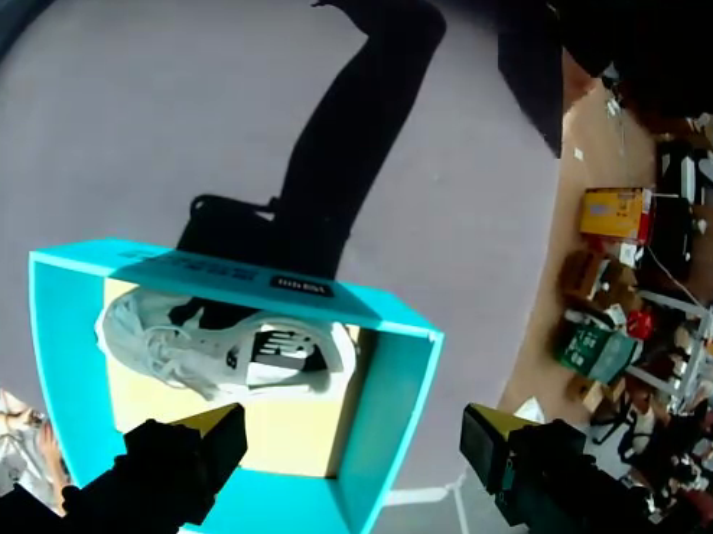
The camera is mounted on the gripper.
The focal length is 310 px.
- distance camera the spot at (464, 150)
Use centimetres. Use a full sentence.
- The distance from the camera to the spot at (464, 150) is 35.5 cm.
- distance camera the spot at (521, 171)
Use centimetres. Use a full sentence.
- The distance from the camera to the spot at (521, 171) is 37.5 cm.
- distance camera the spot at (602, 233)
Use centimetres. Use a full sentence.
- The distance from the camera to the spot at (602, 233) is 115.2 cm.
